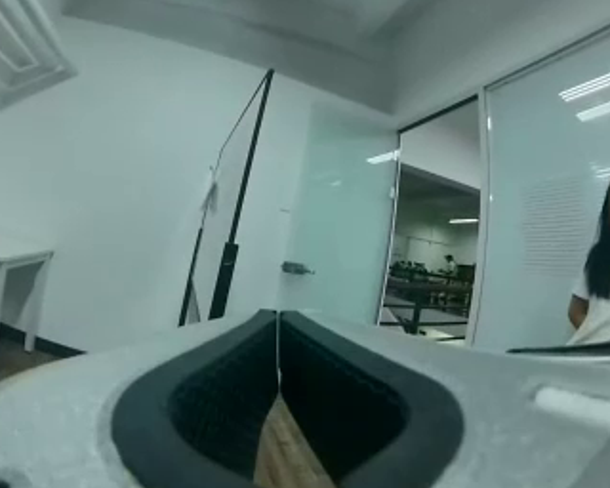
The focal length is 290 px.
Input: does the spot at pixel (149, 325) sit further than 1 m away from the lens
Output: yep
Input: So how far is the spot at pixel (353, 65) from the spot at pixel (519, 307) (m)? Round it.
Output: approx 2.5 m
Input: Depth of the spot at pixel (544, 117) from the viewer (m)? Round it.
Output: About 1.3 m from the camera.
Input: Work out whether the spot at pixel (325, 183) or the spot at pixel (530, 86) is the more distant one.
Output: The spot at pixel (325, 183) is deeper.
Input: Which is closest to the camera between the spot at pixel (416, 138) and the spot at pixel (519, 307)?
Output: The spot at pixel (519, 307), by the look of it.
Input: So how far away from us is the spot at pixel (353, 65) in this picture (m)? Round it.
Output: The depth is 2.5 m.
